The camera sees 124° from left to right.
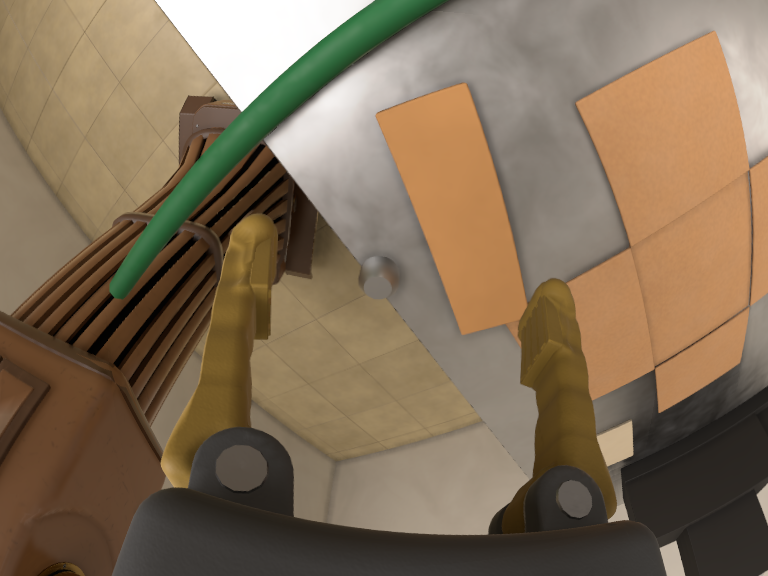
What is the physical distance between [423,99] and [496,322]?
21.2 cm

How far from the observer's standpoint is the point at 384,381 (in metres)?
1.587

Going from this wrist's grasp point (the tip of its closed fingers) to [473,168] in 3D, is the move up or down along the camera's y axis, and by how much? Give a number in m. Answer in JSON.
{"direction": "up", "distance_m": 0.084}

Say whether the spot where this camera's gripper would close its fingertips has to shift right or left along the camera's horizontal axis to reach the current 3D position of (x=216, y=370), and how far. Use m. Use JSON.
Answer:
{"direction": "left", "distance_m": 0.045}

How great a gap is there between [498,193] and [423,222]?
0.064 metres

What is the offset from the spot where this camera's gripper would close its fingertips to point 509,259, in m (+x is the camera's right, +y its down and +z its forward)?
(0.098, -0.020, 0.154)

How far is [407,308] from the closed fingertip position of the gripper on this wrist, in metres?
0.212

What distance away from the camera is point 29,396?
0.214m

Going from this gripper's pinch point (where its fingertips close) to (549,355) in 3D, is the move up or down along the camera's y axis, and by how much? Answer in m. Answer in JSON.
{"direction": "down", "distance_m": 0.026}

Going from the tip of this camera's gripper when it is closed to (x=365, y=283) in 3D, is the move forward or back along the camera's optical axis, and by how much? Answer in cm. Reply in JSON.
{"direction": "forward", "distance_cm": 16.6}

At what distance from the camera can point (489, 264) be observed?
11.56 inches

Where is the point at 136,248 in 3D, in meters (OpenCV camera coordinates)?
(-0.248, -0.040, 0.295)

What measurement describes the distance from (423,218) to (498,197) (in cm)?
6.2

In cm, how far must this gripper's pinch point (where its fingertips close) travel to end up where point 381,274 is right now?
16.3

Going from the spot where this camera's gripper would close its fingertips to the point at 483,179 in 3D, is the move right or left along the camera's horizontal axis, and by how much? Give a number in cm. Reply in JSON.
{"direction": "right", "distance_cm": 6.6}

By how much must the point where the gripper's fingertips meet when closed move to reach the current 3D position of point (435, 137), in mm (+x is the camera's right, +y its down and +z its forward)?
(28, -104, 103)

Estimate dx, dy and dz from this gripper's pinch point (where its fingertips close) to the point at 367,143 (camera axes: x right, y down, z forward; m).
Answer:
(-0.022, -0.106, 0.121)

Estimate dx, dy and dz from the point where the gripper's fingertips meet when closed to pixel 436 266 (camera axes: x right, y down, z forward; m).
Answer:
(0.036, -0.014, 0.167)

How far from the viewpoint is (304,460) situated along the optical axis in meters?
1.870

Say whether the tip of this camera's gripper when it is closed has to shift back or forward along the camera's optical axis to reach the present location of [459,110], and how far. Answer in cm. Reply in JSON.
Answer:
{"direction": "forward", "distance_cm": 8.9}
